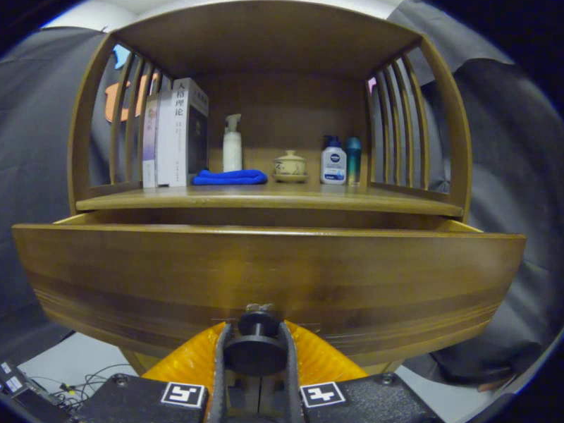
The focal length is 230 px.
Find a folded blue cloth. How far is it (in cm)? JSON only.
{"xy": [229, 178], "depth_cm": 42.5}
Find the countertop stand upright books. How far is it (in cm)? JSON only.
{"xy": [175, 133], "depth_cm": 38.2}
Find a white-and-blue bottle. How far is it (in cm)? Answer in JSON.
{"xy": [333, 163], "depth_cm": 50.3}
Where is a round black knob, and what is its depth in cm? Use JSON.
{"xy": [256, 345], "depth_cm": 10.3}
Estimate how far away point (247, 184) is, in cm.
41.9
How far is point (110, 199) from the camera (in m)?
0.26
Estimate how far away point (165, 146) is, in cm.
39.3
